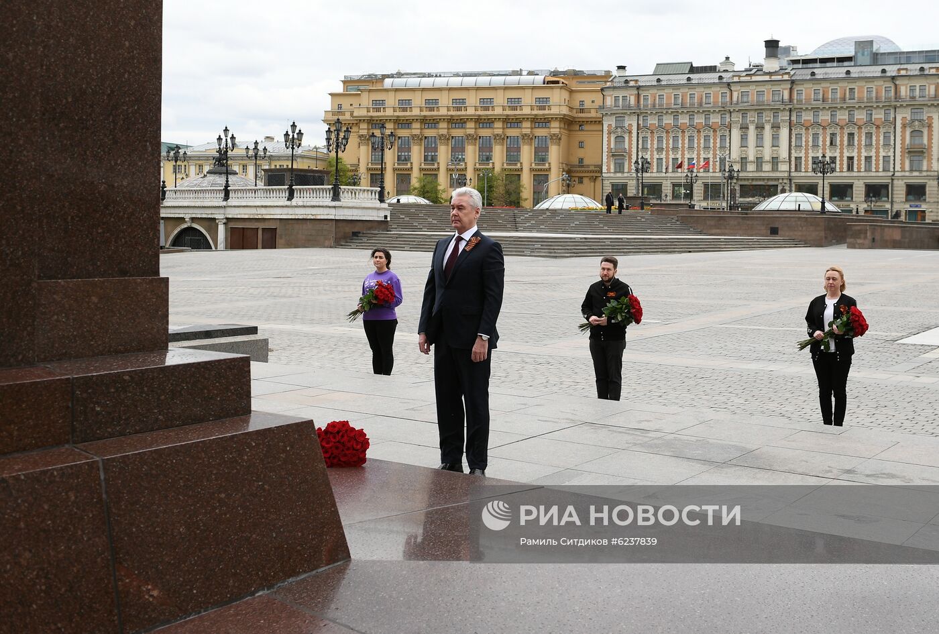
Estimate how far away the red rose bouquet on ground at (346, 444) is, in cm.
593.8
